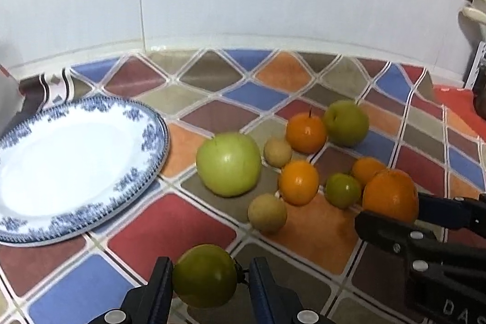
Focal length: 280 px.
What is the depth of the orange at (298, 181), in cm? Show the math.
True size ≈ 3.5 cm
Endpoints: (298, 160), (298, 205)
Size in the image = 205 - 160 = 45 px
Depth = focal length * true size / size in the image = 280 * 3.5 / 45 = 21.8 cm
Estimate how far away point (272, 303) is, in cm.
8.4
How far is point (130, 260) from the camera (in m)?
0.182
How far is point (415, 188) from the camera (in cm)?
14.6
